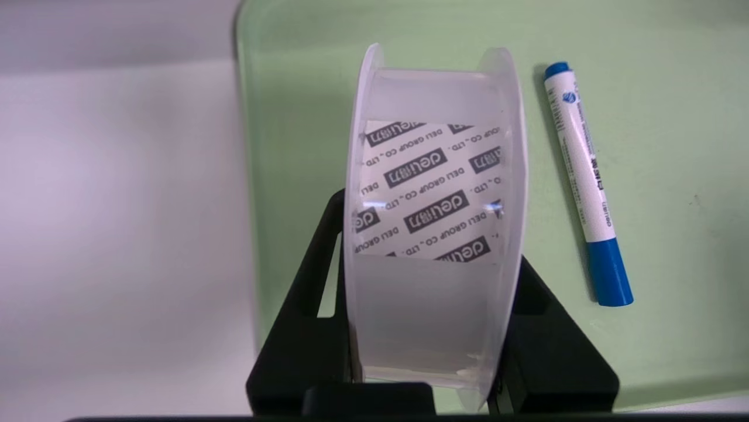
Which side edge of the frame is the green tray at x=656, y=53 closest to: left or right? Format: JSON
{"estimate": "right"}
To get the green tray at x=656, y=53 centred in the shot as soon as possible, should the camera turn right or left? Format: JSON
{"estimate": "right"}
